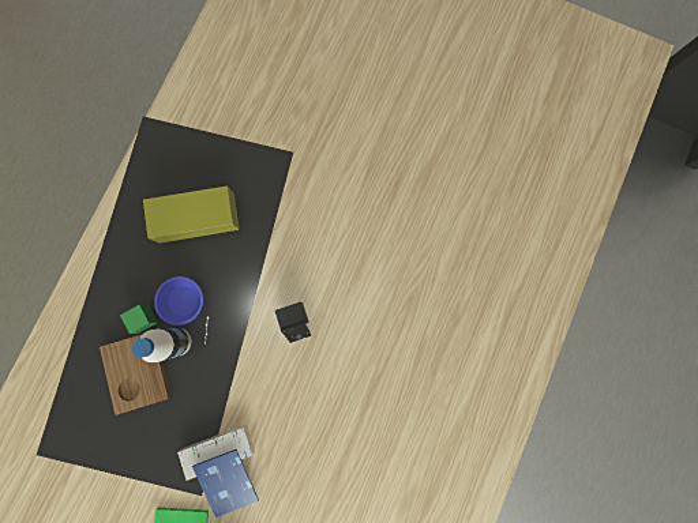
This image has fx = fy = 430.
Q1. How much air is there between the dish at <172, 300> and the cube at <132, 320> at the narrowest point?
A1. 1.6 cm

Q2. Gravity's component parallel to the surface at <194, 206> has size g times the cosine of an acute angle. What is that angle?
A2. 90°

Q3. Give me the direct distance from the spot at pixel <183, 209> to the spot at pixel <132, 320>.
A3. 22.4 cm

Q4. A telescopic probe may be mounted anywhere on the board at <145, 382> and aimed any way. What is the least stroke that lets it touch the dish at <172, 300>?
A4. 3.2 cm

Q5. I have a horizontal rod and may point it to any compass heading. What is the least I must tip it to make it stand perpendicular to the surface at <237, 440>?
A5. 89°

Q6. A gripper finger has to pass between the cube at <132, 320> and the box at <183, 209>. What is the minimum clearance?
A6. 12.2 cm

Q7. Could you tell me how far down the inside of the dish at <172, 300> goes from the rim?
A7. 2.1 cm

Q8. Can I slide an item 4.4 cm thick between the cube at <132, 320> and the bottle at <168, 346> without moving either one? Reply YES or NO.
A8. NO

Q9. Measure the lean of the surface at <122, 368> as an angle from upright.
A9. 90°

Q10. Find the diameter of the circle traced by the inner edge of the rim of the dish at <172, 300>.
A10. 8.2 cm

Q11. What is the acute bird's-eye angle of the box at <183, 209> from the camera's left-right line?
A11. 10°

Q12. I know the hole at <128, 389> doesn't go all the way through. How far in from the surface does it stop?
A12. 1.1 cm

